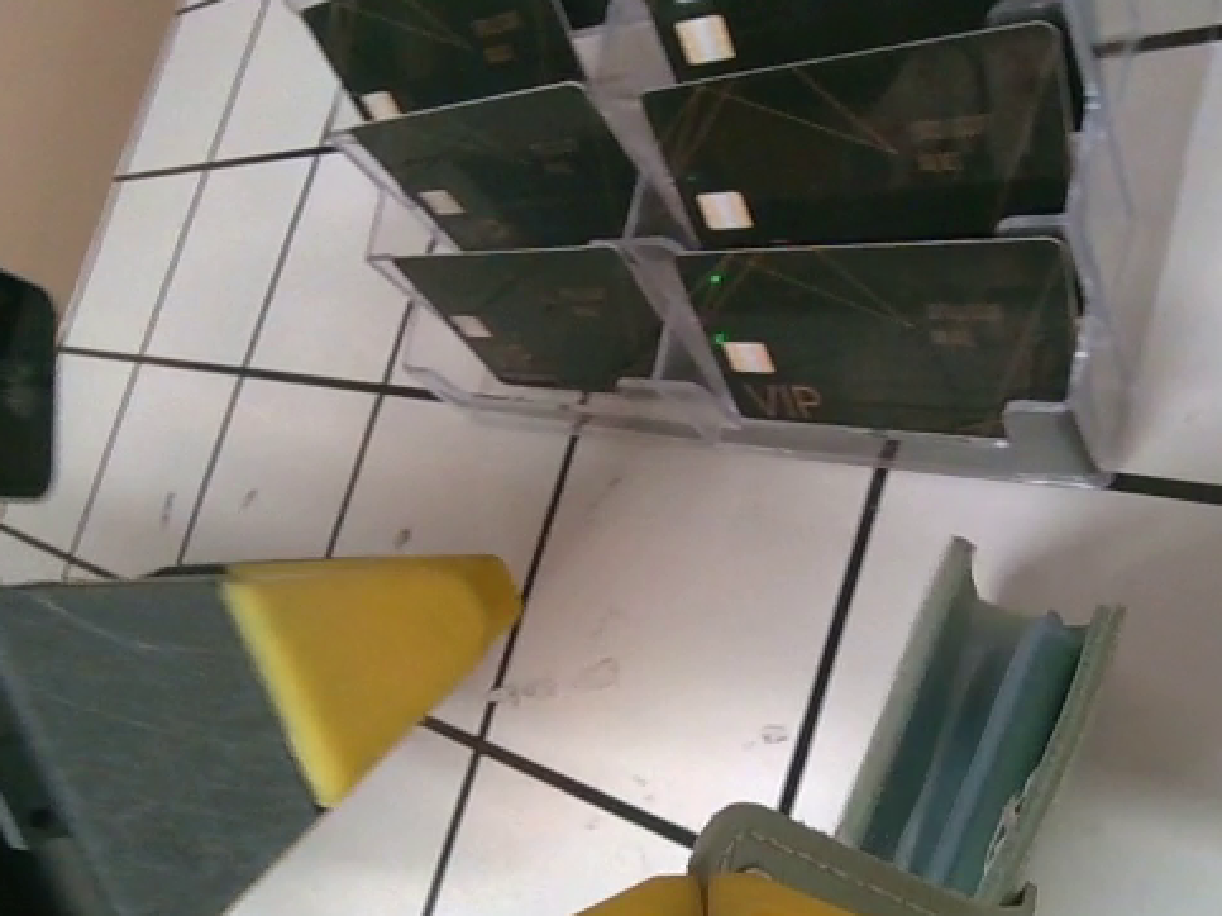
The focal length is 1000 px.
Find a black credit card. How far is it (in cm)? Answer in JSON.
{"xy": [934, 137], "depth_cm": 17.5}
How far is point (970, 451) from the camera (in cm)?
21.4
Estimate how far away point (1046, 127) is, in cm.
16.4
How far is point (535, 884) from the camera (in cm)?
26.2
